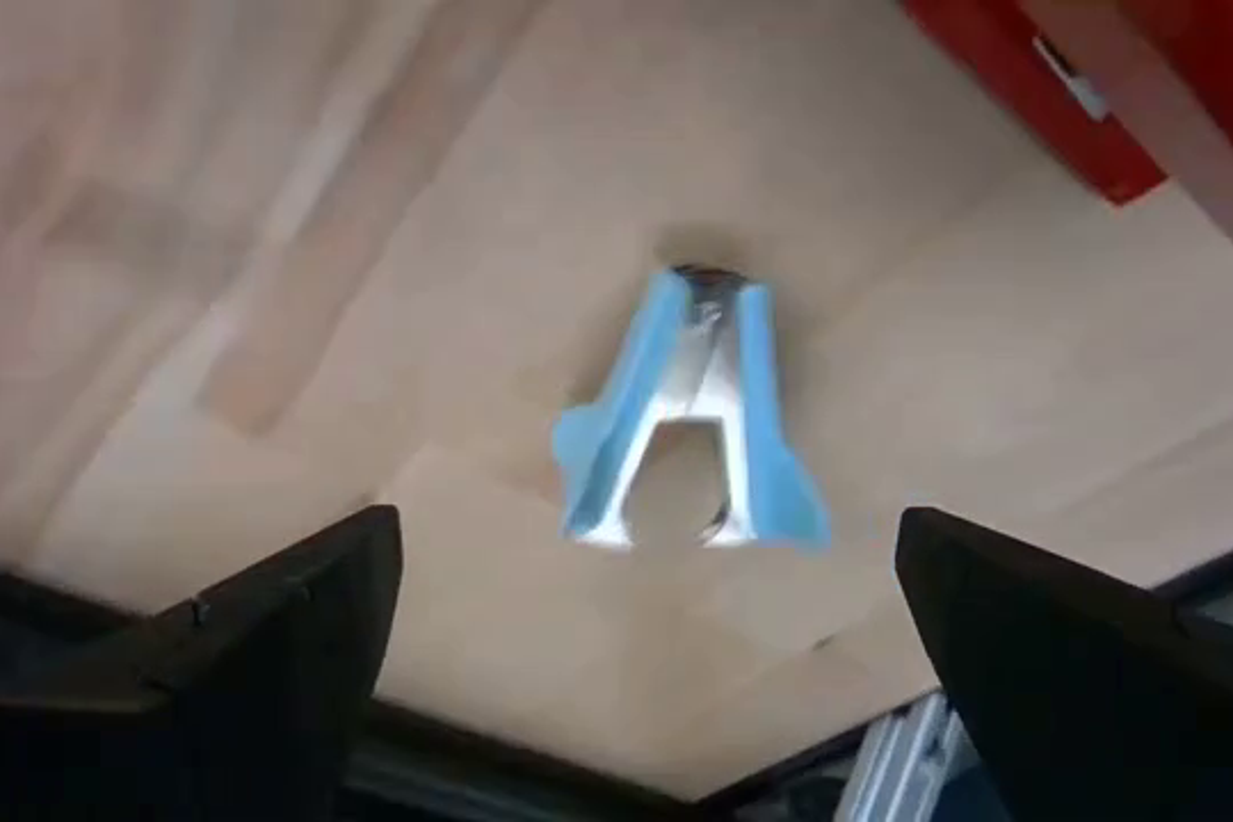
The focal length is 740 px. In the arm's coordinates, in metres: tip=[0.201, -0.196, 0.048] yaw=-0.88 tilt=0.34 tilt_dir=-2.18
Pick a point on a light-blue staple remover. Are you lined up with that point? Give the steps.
Light-blue staple remover: at (695, 373)
Going straight down, the gripper lands at: (623, 425)
Gap right in the image ~ 0.012 m
Gap up in the image ~ 0.010 m
Image right, in the arm's axes = (cos(yaw), sin(yaw)) = (cos(-0.88), sin(-0.88)) = (0.637, -0.771)
Image up, in the arm's axes = (-sin(yaw), cos(yaw)) = (0.771, 0.637)
Move = gap right * image right + gap up * image up = 0.012 * (0.637, -0.771) + 0.010 * (0.771, 0.637) = (0.015, -0.003) m
Target = tip + move = (0.201, -0.196) + (0.015, -0.003) = (0.216, -0.199) m
Distance to move = sqrt(0.015**2 + (-0.003)**2) = 0.015 m
Lined up (within 0.02 m)? 0.015 < 0.02, so yes
